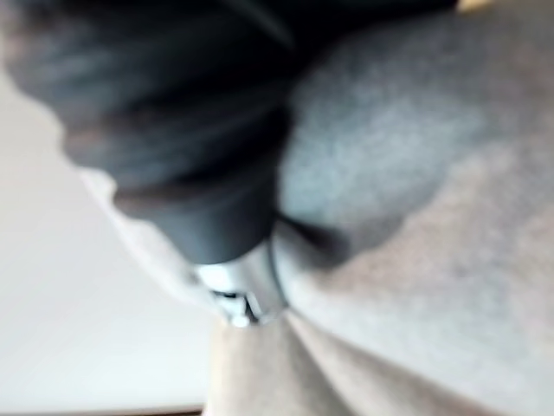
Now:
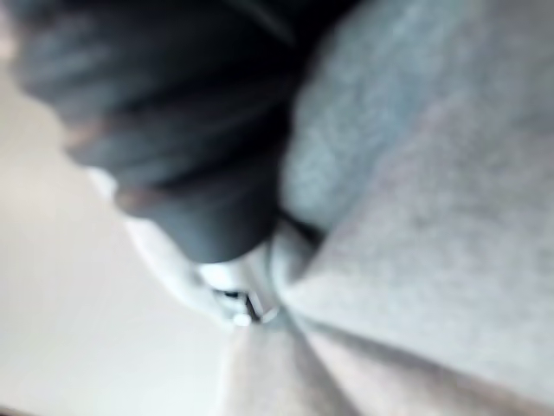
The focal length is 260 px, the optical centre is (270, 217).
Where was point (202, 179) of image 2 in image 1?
moved
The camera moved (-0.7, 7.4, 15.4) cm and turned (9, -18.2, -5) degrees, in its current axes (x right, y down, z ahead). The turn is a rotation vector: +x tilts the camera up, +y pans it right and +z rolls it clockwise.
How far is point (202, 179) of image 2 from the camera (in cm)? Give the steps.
In image 1: it moved, so can't triangulate
Depth by eye ~ 6.3 cm
